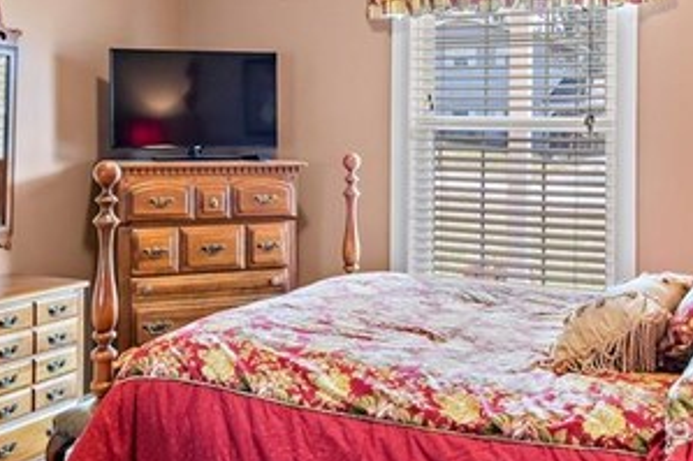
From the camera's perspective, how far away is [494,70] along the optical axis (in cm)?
419

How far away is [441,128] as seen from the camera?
432 centimetres

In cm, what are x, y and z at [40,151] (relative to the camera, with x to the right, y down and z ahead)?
(-135, -35, 396)

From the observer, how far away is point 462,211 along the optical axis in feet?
14.2

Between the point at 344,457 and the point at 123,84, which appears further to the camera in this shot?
the point at 123,84

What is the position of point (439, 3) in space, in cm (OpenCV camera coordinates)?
(42, -104, 411)

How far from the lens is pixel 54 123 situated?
403 cm

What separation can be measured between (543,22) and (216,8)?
68.3 inches

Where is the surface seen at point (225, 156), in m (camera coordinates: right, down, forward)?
(-0.58, -0.36, 4.34)

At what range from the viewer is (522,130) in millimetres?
4158

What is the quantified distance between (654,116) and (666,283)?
158 cm

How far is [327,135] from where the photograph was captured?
452 cm

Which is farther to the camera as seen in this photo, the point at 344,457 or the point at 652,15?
the point at 652,15

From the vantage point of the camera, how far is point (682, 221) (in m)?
3.86

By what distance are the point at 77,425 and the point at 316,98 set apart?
91.8 inches

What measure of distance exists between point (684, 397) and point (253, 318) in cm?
113

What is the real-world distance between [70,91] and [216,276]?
1.09m

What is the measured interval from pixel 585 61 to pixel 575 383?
232 cm

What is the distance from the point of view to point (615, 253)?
3984 mm

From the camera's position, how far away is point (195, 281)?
3968 mm

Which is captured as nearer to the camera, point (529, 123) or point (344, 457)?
point (344, 457)
